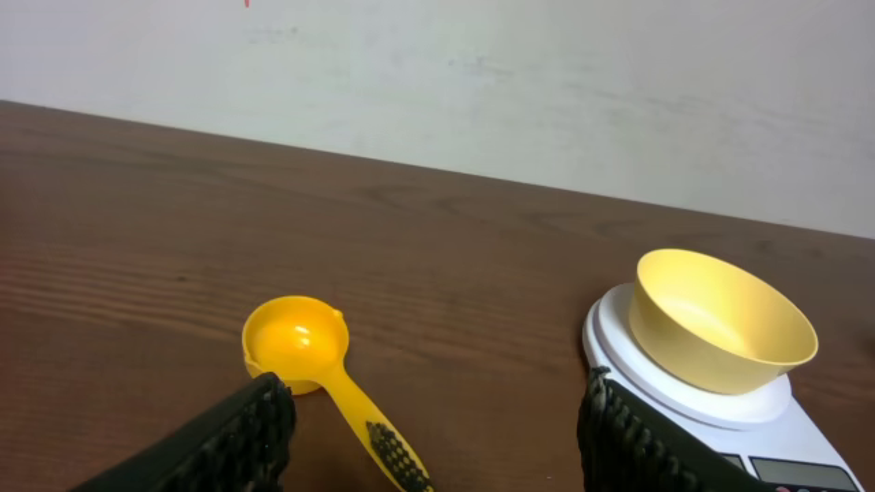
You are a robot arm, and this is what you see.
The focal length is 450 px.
Judging by the camera image, is 'the gripper is not to the left of the yellow measuring spoon seen at (x=317, y=362)' false or true?
=> true
In a left-to-right mirrored copy of this picture, which half holds the part of the white scale seen at (x=792, y=440): right or left?
=> left
Hit the white scale seen at (x=792, y=440) sideways toward the nearest side edge of the frame. Which way is that, left or right?
=> right
